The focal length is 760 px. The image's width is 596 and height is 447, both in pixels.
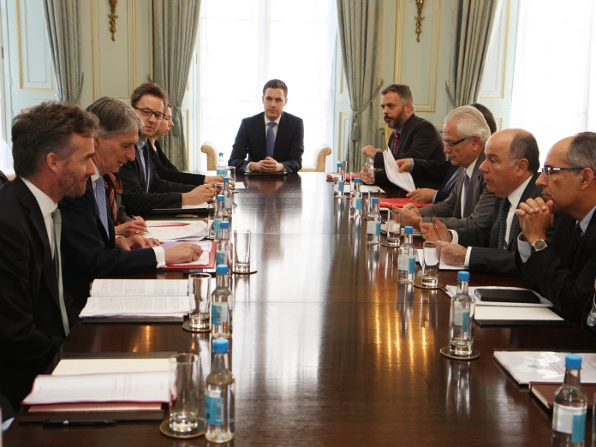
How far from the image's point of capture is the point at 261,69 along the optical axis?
28.9 feet

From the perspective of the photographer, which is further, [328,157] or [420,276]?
[328,157]

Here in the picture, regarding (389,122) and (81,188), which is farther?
(389,122)

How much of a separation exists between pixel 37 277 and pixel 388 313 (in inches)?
44.1

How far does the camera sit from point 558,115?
8785 millimetres

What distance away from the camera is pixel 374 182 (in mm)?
6122

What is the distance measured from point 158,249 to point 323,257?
2.35ft

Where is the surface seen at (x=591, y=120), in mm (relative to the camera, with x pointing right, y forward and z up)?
(3360, 8687, 1182)

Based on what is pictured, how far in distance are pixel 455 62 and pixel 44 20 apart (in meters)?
4.59

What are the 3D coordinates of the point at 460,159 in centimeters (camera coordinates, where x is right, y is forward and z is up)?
(96, 449, 38)

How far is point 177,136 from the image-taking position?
339 inches

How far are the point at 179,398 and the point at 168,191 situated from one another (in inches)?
161

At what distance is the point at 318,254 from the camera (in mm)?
3312

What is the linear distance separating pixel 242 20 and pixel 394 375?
7453 millimetres

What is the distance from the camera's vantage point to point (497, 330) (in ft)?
7.36

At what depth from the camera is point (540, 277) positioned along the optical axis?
8.58 feet

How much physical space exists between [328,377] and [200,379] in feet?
1.27

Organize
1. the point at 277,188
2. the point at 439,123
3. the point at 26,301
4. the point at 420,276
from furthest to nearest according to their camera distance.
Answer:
the point at 439,123 → the point at 277,188 → the point at 420,276 → the point at 26,301

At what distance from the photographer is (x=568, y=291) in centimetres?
245

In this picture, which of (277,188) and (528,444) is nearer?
(528,444)

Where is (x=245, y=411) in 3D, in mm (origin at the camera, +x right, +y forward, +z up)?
(-111, 1613, -398)

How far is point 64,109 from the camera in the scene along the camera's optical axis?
8.44 feet

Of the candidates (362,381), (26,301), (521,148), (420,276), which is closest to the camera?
(362,381)
